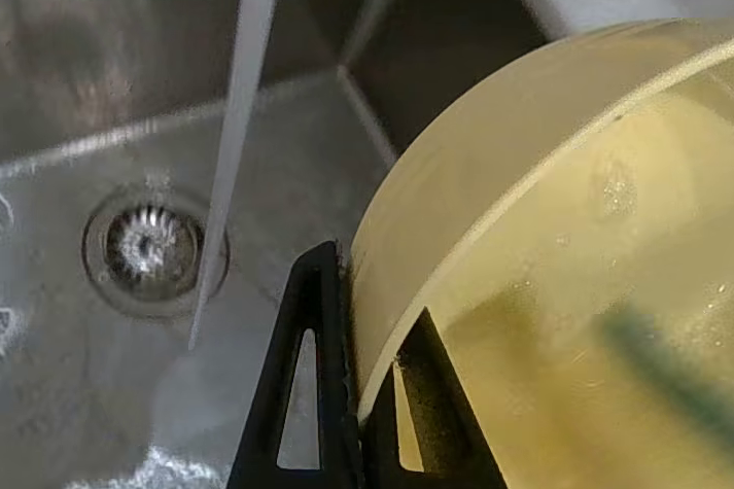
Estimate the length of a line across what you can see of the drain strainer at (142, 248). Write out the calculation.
Actual size: about 11.1 cm
Opposite edges: (136, 316), (148, 186)
Size in the image = sqrt((148 - 136)^2 + (316 - 186)^2) = 131 px
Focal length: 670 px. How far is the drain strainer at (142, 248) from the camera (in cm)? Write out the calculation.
Depth = focal length * actual size / size in the image = 670 * 11.1 / 131 = 56.8 cm
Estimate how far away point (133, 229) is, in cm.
54.8
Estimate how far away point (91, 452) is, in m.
0.489
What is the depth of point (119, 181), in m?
0.555
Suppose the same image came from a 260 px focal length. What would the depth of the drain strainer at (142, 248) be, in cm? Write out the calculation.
Depth = focal length * actual size / size in the image = 260 * 11.1 / 131 = 22.0 cm
